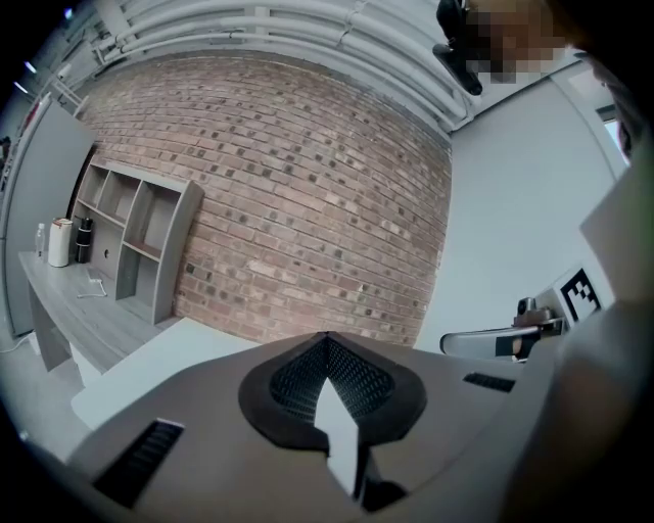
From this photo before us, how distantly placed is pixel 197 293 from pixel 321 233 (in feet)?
2.03

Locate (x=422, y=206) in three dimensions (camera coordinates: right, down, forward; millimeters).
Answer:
(590, -332, 829)

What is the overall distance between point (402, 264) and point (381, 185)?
1.448 ft

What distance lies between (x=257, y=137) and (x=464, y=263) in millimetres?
1310

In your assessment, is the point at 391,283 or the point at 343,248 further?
the point at 391,283

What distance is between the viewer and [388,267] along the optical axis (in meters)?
0.78

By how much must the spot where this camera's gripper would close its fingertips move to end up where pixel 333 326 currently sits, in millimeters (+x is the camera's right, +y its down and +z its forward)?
(29, 265, 606)

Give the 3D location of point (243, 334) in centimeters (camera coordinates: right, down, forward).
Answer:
(-37.3, 33.5, 61.5)

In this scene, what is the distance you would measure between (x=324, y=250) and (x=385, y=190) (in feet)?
1.55

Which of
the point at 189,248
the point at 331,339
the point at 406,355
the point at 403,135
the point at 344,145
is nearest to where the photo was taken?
the point at 406,355

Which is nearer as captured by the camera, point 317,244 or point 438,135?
point 317,244

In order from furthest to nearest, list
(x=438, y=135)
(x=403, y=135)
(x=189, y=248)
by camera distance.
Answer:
(x=438, y=135) → (x=403, y=135) → (x=189, y=248)

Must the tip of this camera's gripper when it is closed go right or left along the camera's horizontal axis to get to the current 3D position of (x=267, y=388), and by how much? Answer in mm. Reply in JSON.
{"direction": "left", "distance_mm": 29}

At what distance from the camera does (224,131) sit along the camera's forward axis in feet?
1.78

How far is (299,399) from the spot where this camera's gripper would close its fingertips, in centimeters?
5.4

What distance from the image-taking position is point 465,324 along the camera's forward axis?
2.080ft

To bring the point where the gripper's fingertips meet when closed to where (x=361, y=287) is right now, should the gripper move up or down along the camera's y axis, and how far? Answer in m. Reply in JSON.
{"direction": "down", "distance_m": 0.078}

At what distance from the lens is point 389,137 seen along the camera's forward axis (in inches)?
30.01

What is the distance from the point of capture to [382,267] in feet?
2.52

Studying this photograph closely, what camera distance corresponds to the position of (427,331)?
820 mm

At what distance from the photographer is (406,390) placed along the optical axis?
0.04 m

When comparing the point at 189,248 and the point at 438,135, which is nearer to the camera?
the point at 189,248

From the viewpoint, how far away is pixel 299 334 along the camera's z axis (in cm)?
67.8

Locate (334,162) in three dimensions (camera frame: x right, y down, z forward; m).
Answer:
(0.042, -0.483, 0.684)

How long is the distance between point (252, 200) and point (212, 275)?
36.7cm

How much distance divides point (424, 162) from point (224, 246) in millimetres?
1272

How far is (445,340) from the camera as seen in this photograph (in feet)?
0.43
